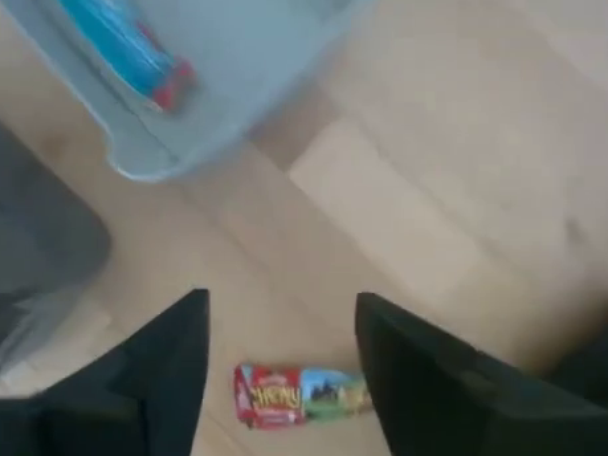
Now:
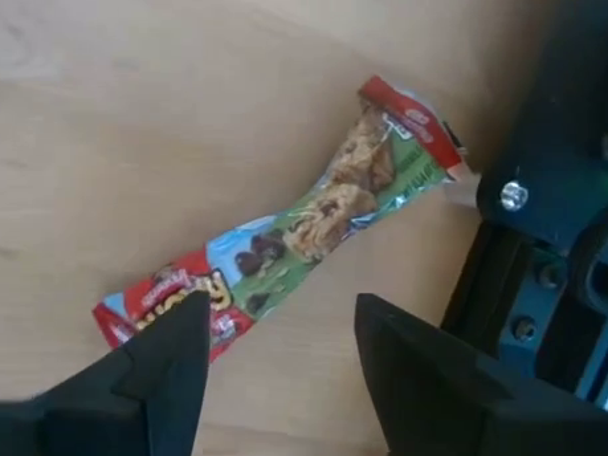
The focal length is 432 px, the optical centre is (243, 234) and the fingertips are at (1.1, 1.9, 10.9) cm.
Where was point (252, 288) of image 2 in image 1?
[316, 405]
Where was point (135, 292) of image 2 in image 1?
[258, 372]
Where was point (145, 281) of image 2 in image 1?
[265, 370]
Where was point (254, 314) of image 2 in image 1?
[310, 419]
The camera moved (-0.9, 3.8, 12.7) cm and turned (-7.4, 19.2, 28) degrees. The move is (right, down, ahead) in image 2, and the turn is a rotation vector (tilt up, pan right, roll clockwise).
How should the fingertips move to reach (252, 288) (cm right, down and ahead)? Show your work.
In image 1: (316, 405)
Lens distortion: small
Without the rotation = (316, 405) rotated by (7.4, -19.2, -28) degrees = (230, 325)
Shift in y = 325 - 288 = 37 px
Pixels from centre = 325 - 234 = 91 px
Depth = (focal length * move down - pixels from centre * move ahead) / shift = (432 * 3.8 - 91 * 12.7) / 37 = (1641.6 - 1155.7) / 37 = 485.9 / 37 = 13.1 cm
Right of the camera = (x - centre x) * depth / focal length = (252 - 243) * 13.1 / 432 = 0.3 cm
Down from the camera = (y - centre y) * depth / focal length = (288 - 234) * 13.1 / 432 = 1.6 cm
From the fingertips = (right, down, depth) - fingertips = (0.3, 1.6, 13.1) - (1.1, 1.9, 10.9) = (-0.8, -0.3, 2.2) cm
Is that point where the fingertips would close? no
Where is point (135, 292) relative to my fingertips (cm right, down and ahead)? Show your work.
In image 1: (258, 372)
Lens distortion: small
Without the rotation = (258, 372) rotated by (7.4, -19.2, -28) degrees = (168, 328)
Shift in y = 328 - 292 = 36 px
Pixels from centre = 328 - 234 = 94 px
Depth = (focal length * move down - pixels from centre * move ahead) / shift = (432 * 3.8 - 94 * 12.7) / 36 = (1641.6 - 1193.8) / 36 = 447.8 / 36 = 12.4 cm
Right of the camera = (x - centre x) * depth / focal length = (135 - 243) * 12.4 / 432 = -3.1 cm
Down from the camera = (y - centre y) * depth / focal length = (292 - 234) * 12.4 / 432 = 1.7 cm
From the fingertips = (right, down, depth) - fingertips = (-3.1, 1.7, 12.4) - (1.1, 1.9, 10.9) = (-4.2, -0.2, 1.5) cm
Is that point where the fingertips would close? no
